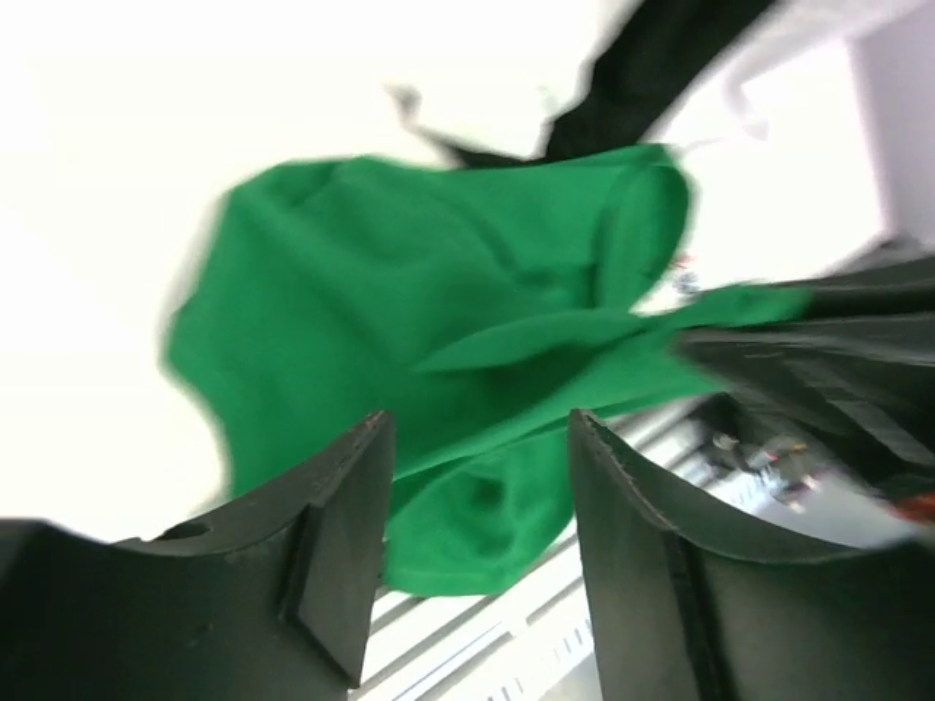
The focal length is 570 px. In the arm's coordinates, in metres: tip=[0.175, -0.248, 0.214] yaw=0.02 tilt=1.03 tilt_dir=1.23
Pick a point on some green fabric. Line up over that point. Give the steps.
Green fabric: pixel (294, 346)
Going straight down, the gripper lands at: (321, 407)
Offset right in the image ≈ -0.012 m
Offset up in the image ≈ 0.030 m
Image right, in the arm's axes = (cos(yaw), sin(yaw)) = (cos(0.02), sin(0.02)) = (1.000, 0.020)
Image up, in the arm's axes = (-sin(yaw), cos(yaw)) = (-0.020, 1.000)
Move = offset right * image right + offset up * image up = -0.012 * (1.000, 0.020) + 0.030 * (-0.020, 1.000) = (-0.013, 0.030) m
Goal = tip + move = (0.175, -0.248) + (-0.013, 0.030) = (0.162, -0.218) m
Distance to move = sqrt((-0.013)^2 + 0.030^2) = 0.033 m
Lined up before moving (within 0.02 m)? 0.033 >= 0.02, so no
